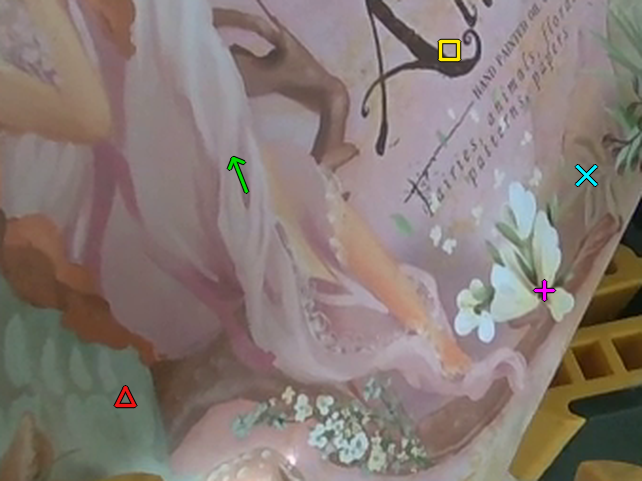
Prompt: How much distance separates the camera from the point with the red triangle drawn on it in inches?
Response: About 3.9 inches.

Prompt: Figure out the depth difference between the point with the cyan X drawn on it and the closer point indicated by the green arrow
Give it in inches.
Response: About 2.2 inches.

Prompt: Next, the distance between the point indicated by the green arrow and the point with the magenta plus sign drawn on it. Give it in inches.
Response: About 3.1 inches.

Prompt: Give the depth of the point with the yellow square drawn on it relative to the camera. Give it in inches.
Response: About 5.5 inches.

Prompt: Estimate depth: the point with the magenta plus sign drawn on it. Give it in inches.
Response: About 6.1 inches.

